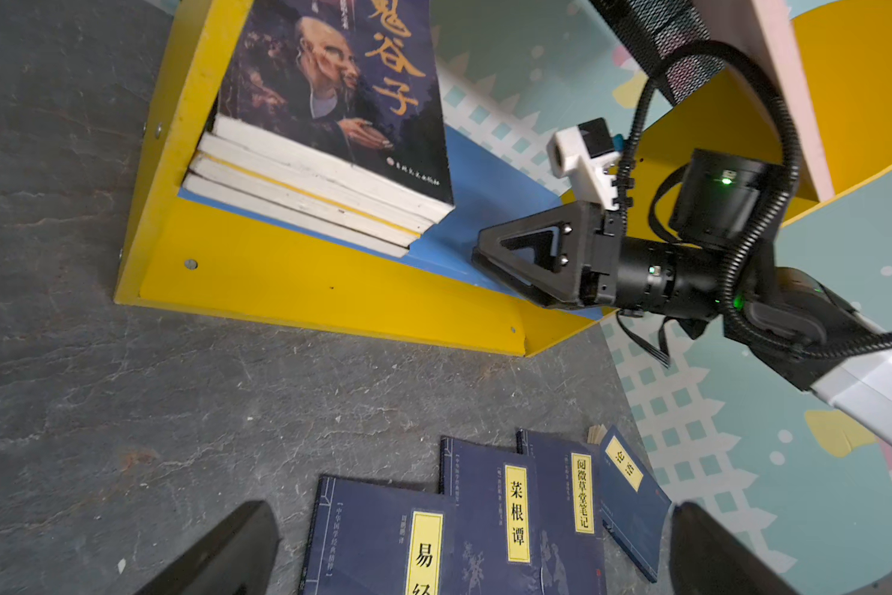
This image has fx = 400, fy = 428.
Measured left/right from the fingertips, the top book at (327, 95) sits 8.3 cm left.
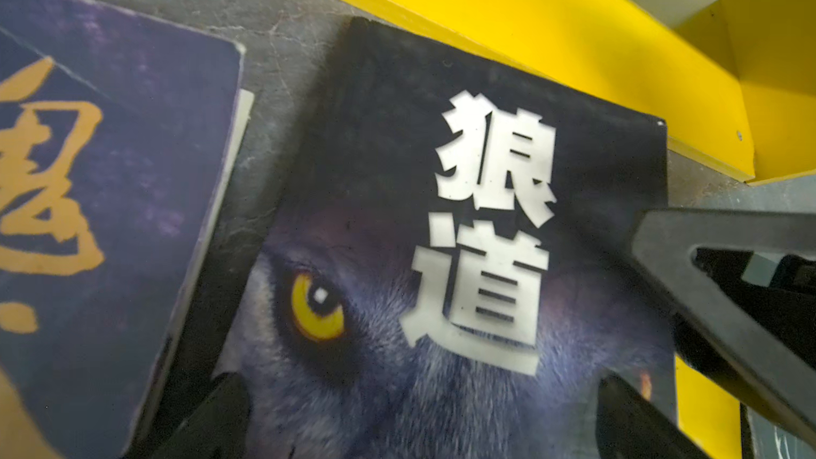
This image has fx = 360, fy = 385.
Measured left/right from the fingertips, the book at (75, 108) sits 8.0 cm left.
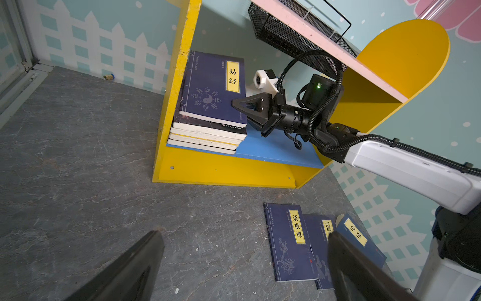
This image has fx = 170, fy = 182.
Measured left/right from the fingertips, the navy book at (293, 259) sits 13.7 cm right.
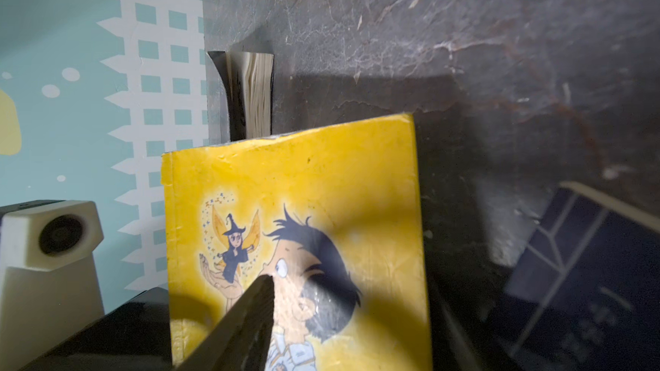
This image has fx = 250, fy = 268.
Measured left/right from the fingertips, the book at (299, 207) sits 1.9 cm left.
